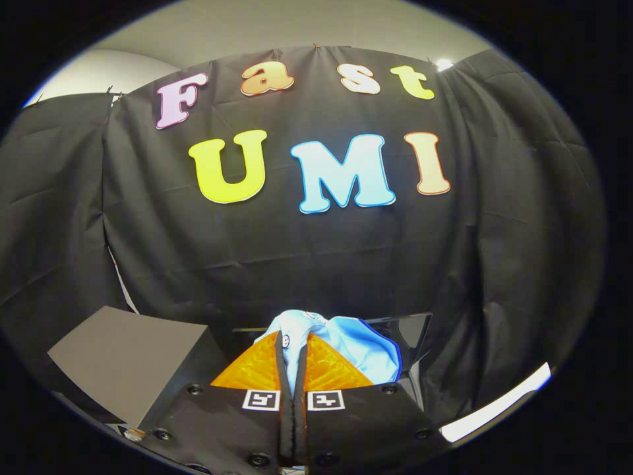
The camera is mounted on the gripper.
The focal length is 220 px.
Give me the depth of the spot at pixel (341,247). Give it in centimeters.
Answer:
83.6 centimeters
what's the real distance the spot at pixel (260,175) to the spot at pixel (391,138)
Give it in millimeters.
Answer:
541 millimeters
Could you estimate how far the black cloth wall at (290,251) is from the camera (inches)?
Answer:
33.2 inches
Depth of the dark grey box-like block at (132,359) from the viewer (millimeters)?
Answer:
205 millimeters
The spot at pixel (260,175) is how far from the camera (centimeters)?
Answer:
77.9 centimeters
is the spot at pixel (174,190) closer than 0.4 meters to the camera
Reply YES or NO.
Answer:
NO
